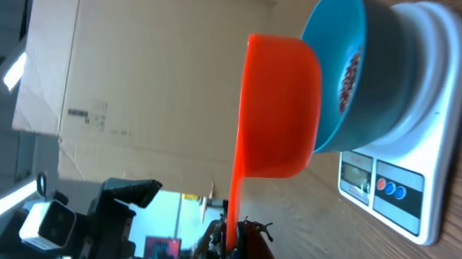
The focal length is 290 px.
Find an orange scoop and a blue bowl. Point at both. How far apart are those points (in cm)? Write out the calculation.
Orange scoop: at (281, 83), depth ≈ 10.0 cm
Blue bowl: at (353, 25), depth ≈ 31.9 cm
Offset across the image ≈ 15.1 cm
Depth offset = 31.9 - 10.0 = 21.9 cm
Straight-line distance = sqrt(offset across the image^2 + depth offset^2) = sqrt(15.1^2 + 21.9^2) = 26.6 cm
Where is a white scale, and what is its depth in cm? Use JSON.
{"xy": [393, 171], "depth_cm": 27.9}
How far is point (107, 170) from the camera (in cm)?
103.3
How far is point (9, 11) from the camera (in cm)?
276.7
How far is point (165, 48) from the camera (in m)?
0.982
